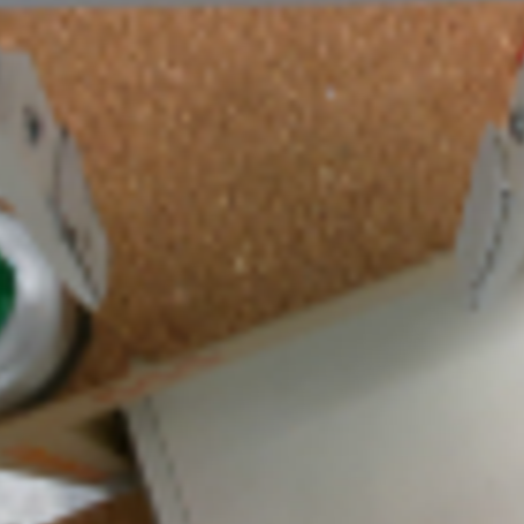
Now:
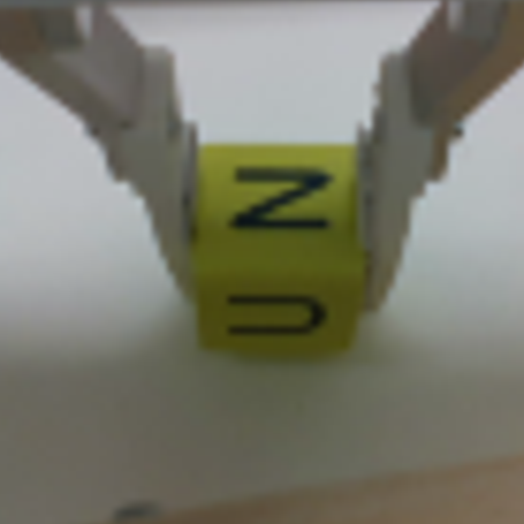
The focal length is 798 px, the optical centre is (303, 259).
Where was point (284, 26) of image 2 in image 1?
[364, 403]
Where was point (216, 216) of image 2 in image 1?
out of view
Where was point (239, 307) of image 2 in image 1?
out of view
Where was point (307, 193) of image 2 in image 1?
out of view
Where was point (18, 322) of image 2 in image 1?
out of view
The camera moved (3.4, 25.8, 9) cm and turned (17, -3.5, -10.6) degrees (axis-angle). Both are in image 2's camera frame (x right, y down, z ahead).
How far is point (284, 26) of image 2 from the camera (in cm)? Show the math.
Same point in image 1: (364, 403)
Lens distortion: small
With the camera's turn undone = (364, 403) rotated by (-17, 3.5, 10.6) degrees = (368, 685)
Shift in y = 685 - 26 = 659 px
Pixels from centre = 685 - 259 = 426 px
Depth = (focal length × move down - pixels from centre × move ahead) / shift = (798 × 25.8 - 426 × 9) / 659 = (20588.4 - 3834) / 659 = 16754.4 / 659 = 25.4 cm
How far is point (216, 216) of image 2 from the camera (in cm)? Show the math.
Same point in image 1: out of view, so can't triangulate
Estimated depth ≈ 18.4 cm
